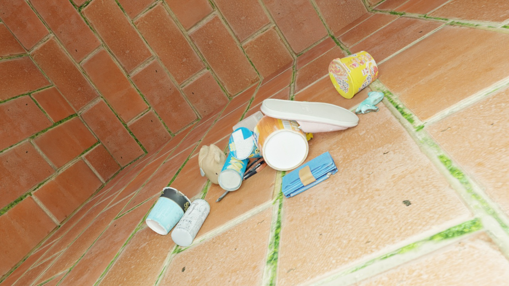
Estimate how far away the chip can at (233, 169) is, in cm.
113.1
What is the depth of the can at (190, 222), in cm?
99.6
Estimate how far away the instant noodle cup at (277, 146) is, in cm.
98.8
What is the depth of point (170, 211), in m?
1.09
